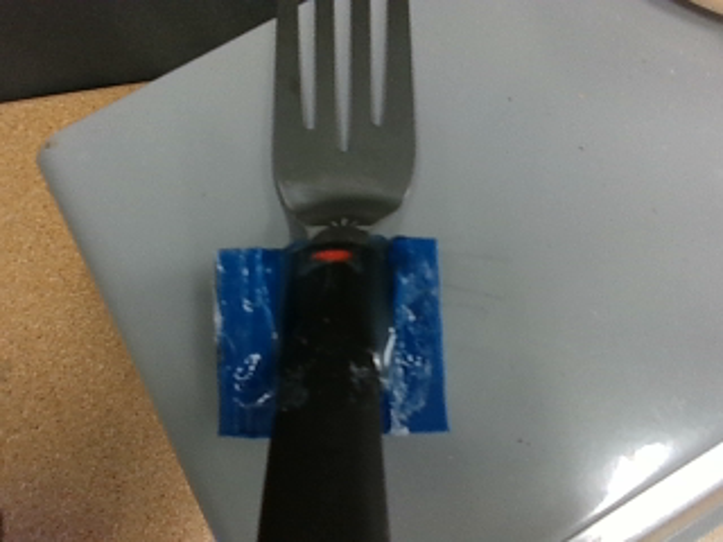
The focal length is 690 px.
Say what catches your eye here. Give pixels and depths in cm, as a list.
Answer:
- fork (335, 136): 20.5 cm

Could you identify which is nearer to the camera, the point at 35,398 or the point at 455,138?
the point at 455,138

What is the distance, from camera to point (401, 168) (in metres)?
0.20

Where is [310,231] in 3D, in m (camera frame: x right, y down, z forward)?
(-0.018, -0.011, 0.198)

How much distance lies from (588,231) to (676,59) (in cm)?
6.2

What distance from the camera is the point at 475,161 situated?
20.4cm

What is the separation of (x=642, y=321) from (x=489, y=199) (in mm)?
54

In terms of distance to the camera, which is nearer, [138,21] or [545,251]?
[545,251]

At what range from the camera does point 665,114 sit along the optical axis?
20.5 centimetres

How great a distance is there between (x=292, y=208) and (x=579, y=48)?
10.1 cm

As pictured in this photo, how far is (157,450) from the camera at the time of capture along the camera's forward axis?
43.0 cm

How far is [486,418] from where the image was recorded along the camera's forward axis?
184mm

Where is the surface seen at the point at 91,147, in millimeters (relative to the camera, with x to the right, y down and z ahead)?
(-86, -37, 213)

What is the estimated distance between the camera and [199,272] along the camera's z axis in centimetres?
20.0

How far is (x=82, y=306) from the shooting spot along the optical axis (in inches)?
18.07

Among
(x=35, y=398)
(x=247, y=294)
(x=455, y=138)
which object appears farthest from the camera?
(x=35, y=398)

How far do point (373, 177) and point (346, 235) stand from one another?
0.04 metres

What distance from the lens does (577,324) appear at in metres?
0.19
